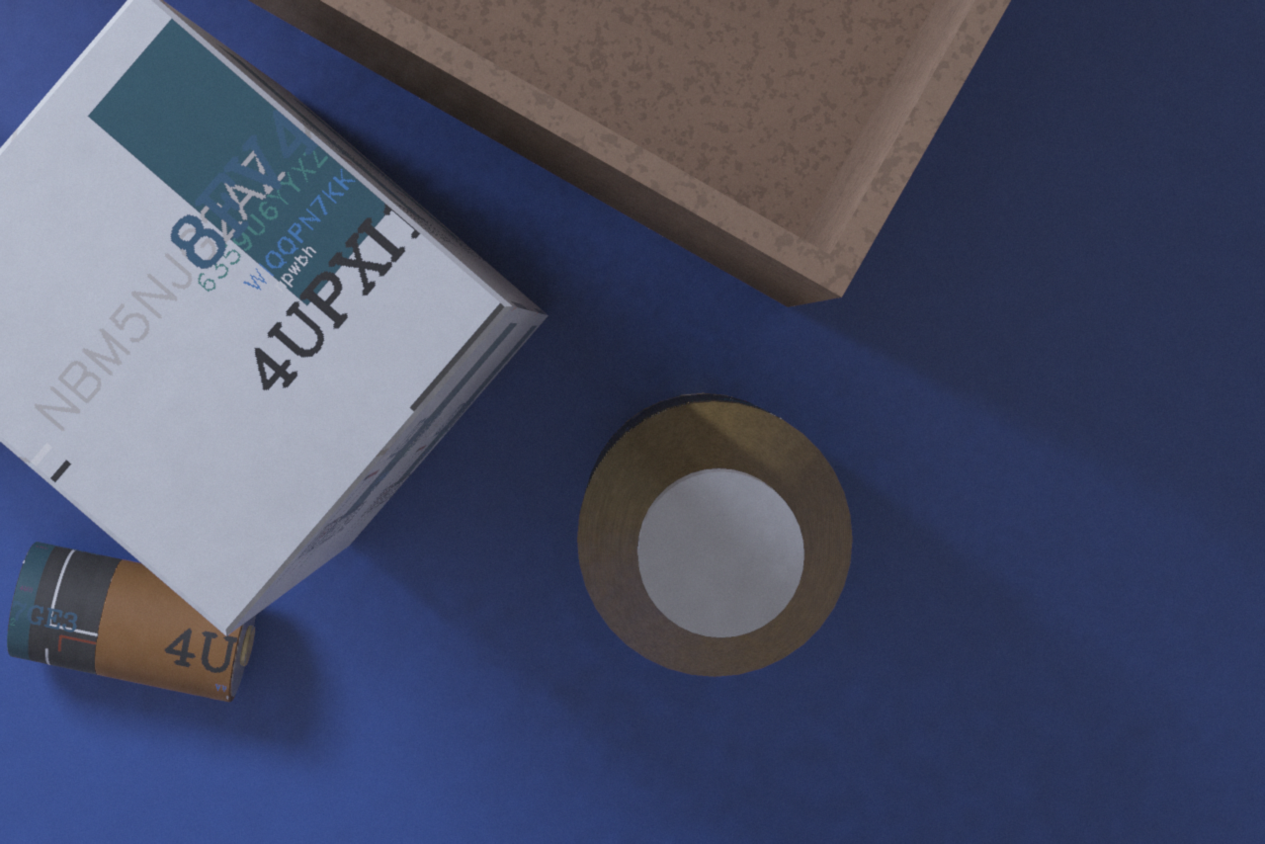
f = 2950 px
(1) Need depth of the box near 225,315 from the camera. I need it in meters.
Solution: I'd say 0.460 m.
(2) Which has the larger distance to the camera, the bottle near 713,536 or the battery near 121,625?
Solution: The battery sits farther back.
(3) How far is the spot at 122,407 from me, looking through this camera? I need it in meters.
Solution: It's 0.461 m away.
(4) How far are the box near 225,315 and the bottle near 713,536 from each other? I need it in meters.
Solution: That's roughly 0.113 m.
